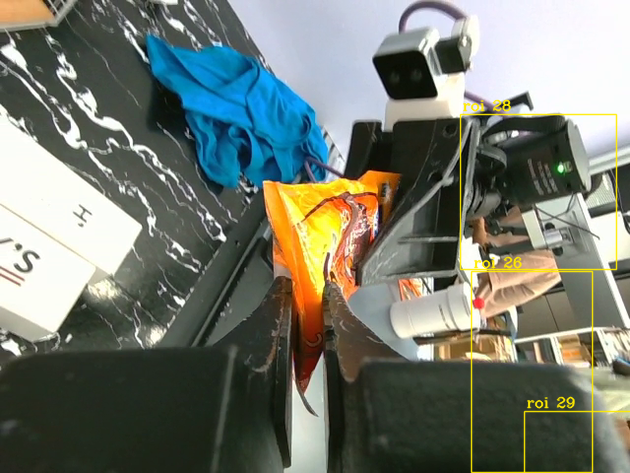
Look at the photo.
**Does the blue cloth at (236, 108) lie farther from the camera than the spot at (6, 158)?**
yes

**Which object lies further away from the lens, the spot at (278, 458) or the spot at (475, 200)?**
the spot at (475, 200)

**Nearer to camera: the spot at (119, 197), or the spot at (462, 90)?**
the spot at (462, 90)

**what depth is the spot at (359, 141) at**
0.281 m

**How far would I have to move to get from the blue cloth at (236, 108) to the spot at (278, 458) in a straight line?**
0.492 m

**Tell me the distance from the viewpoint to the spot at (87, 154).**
0.349 m

